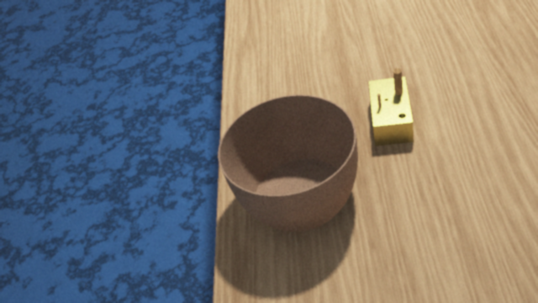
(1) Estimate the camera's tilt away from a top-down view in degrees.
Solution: roughly 45°
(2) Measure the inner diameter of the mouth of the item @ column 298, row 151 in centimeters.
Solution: roughly 15 cm
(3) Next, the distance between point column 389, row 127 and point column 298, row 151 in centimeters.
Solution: roughly 12 cm
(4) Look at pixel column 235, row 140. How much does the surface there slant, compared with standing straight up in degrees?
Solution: roughly 3°
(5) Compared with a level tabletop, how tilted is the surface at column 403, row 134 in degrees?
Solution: roughly 90°
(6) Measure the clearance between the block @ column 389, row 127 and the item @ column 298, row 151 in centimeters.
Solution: roughly 5 cm
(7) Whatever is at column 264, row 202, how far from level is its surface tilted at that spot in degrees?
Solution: roughly 89°
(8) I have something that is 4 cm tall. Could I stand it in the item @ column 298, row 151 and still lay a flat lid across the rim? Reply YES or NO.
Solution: YES
